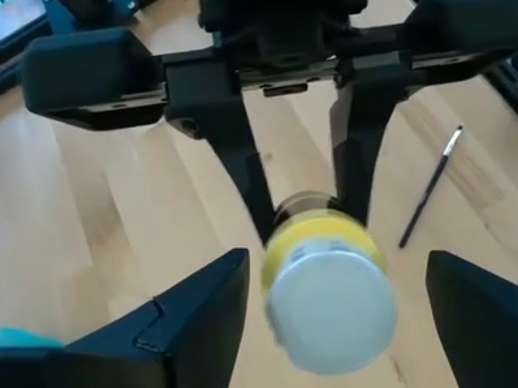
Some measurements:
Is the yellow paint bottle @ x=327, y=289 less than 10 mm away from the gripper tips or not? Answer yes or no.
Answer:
No.
